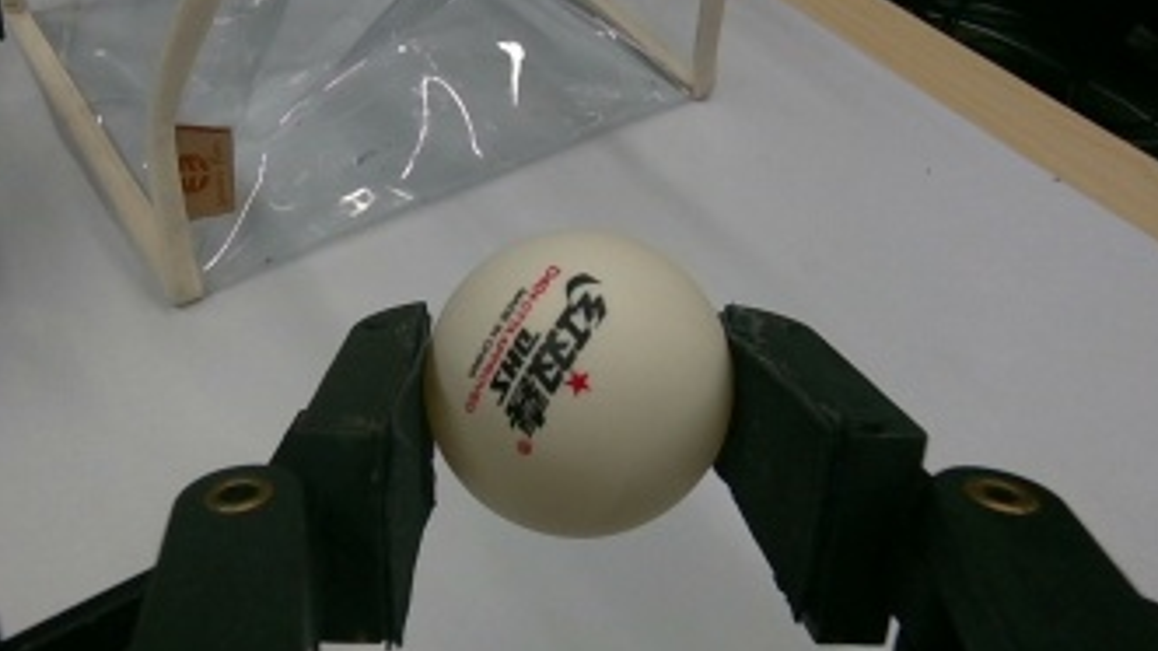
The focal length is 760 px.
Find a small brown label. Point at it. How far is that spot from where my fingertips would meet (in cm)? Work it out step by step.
Where the fingertips would meet: at (573, 365), depth: about 11.2 cm
Small brown label: at (201, 141), depth: about 24.0 cm
Ahead = object depth - fingertip depth = 24.0 - 11.2 = 12.8 cm
Right of the fingertips: about -10.7 cm
Down from the fingertips: about -6.3 cm
Distance = sqrt(ahead^2 + right^2 + down^2) = sqrt(12.8^2 + (-10.7)^2 + (-6.3)^2) = 17.8 cm
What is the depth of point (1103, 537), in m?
0.23
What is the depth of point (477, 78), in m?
0.35
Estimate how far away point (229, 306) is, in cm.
25.8
